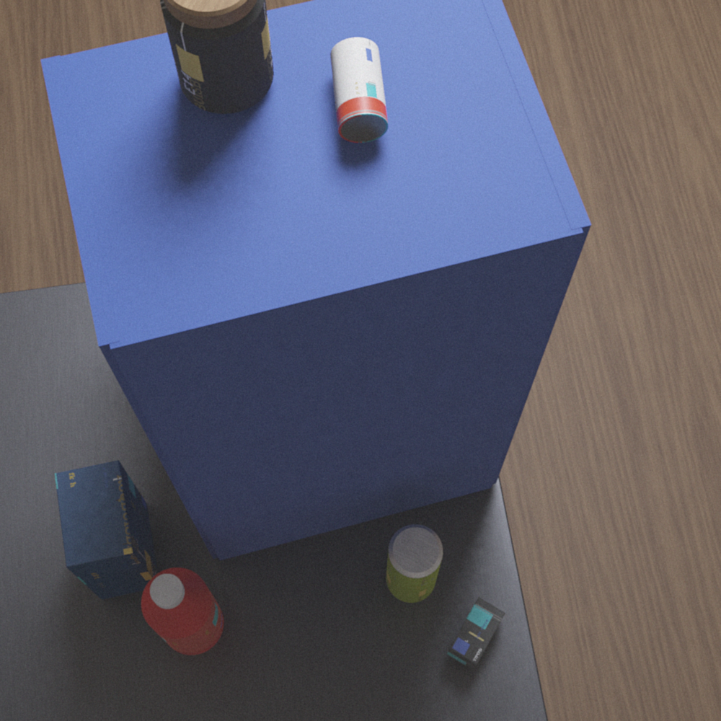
Can you tell how far the box at (105,529) is from the camera, in inches? Format: JSON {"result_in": 43.3}
Can you tell how far the can at (413,562) is from the camera, in inches? Format: JSON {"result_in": 43.8}
Can you tell how far the bottle at (182,611) is from the camera, in inches? Format: JSON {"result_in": 42.5}
Can you tell how far the battery at (358,90) is from the camera, in inches? Format: JSON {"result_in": 29.4}
Can you tell how far the point at (376,500) is from the camera, in inches? Format: JSON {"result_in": 47.1}
Can you tell how far the point at (133,578) is from the camera, in inches? Format: JSON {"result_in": 46.5}
What's the depth to the point at (520,425), in inches? Format: JSON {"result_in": 76.8}
